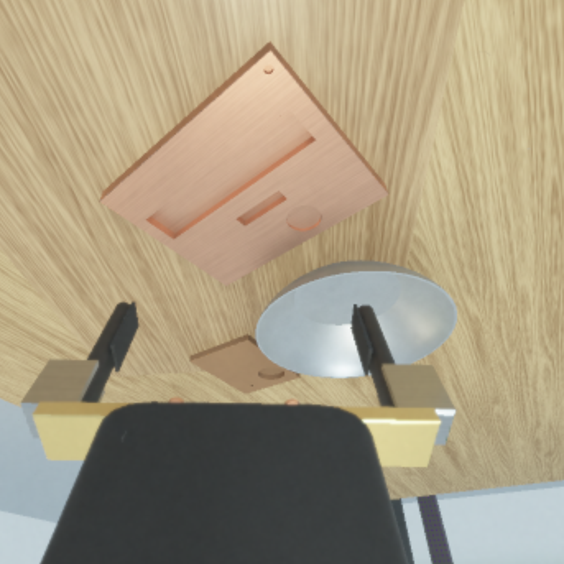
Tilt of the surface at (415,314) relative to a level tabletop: 44°
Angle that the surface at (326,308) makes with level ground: 0°
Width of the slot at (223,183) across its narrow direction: 3.3 cm
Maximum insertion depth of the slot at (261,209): 0.8 cm
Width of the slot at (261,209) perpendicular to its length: 1.2 cm
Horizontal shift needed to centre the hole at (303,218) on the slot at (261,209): 4.0 cm
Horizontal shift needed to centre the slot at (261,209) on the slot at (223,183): 4.2 cm
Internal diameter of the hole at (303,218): 3.1 cm
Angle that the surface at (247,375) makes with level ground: 0°
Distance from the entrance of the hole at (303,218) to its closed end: 0.3 cm
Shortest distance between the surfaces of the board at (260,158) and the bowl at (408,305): 2.8 cm
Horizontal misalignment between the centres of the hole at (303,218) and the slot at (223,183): 8.0 cm
